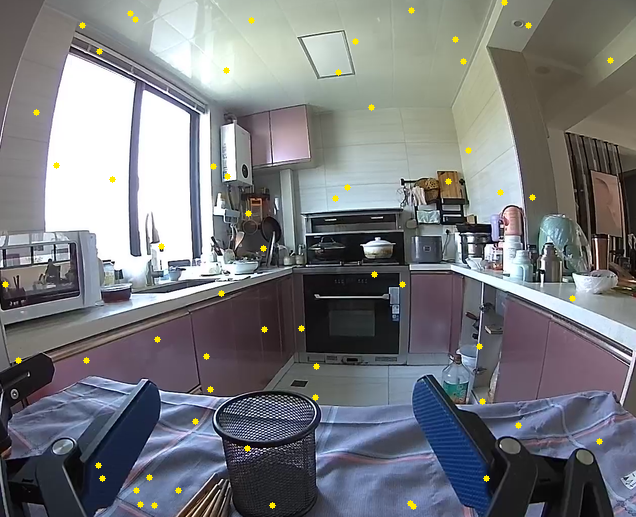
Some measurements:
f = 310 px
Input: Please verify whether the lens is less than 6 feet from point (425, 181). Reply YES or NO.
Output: NO.
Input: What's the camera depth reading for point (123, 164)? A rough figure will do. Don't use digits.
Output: Five feet.
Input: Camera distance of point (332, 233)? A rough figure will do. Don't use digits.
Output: Nine feet.
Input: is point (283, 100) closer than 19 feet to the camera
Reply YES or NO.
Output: YES.
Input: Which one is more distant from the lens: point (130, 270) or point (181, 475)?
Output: Point (130, 270).
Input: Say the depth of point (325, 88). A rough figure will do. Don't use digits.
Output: Eight feet.
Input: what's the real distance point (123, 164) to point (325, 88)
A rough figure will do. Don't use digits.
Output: Six feet.
